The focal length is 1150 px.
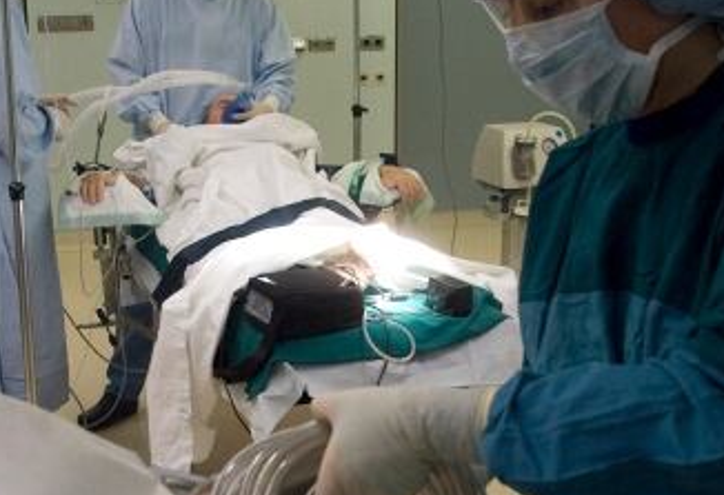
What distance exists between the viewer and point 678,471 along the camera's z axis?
3.00 feet

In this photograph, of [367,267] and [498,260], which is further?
[498,260]

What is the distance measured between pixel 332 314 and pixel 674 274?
139 centimetres

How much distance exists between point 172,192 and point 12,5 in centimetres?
90

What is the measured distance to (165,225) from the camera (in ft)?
10.9

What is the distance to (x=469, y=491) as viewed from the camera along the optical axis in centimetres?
120

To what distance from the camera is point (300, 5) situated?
20.8ft

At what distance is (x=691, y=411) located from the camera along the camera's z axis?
3.07 feet

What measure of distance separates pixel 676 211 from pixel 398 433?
0.34 m

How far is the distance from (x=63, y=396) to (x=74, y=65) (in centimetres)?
297

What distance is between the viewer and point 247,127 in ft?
12.0

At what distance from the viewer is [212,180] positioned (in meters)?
3.31

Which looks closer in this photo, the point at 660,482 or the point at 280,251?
the point at 660,482

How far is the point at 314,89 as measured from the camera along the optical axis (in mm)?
6408

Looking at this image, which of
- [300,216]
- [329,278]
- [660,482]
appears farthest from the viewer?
[300,216]

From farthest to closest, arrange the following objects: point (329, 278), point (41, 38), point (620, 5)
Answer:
point (41, 38)
point (329, 278)
point (620, 5)

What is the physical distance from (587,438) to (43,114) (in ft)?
8.85

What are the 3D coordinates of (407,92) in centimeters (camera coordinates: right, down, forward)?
(26, -91, 681)

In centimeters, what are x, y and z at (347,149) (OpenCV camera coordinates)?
(-9, -56, 656)

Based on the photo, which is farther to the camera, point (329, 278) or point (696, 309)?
point (329, 278)

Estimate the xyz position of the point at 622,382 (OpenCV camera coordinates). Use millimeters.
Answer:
(211, 111, 959)

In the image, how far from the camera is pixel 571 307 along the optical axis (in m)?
1.21

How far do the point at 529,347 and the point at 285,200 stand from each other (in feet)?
6.42
